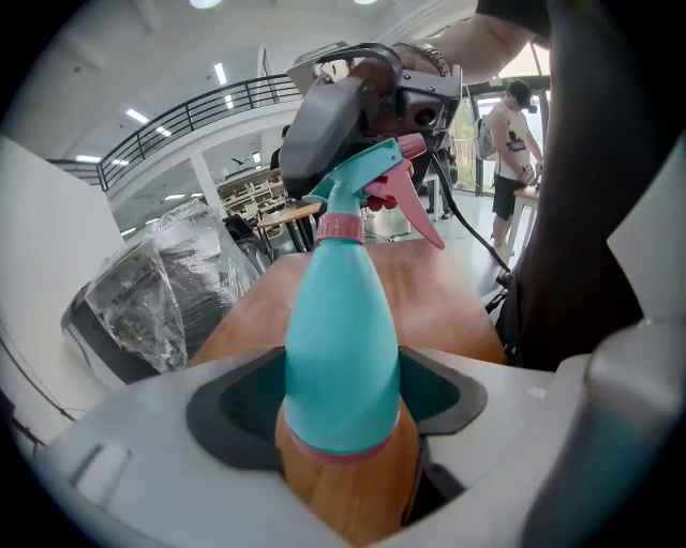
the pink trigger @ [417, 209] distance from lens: 9.7cm
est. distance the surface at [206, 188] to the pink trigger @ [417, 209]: 398.2cm
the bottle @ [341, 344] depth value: 6.5cm
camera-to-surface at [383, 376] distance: 6.6cm
